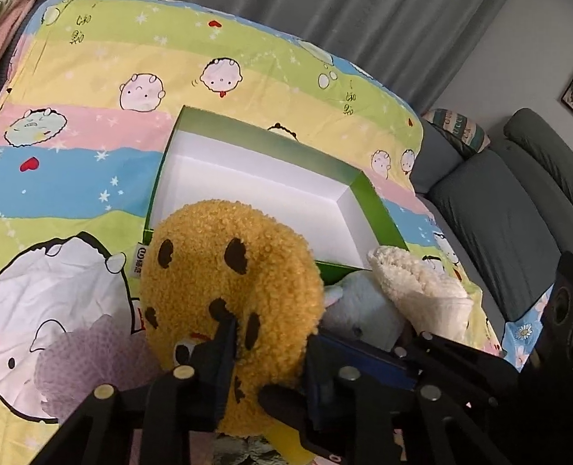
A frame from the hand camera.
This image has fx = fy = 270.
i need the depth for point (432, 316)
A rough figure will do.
~15 centimetres
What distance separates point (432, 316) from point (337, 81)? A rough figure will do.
~55 centimetres
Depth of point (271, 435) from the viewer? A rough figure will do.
~11 centimetres
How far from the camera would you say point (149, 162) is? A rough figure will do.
~29 centimetres
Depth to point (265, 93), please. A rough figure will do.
~46 centimetres
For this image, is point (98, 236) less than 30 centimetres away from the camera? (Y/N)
Y
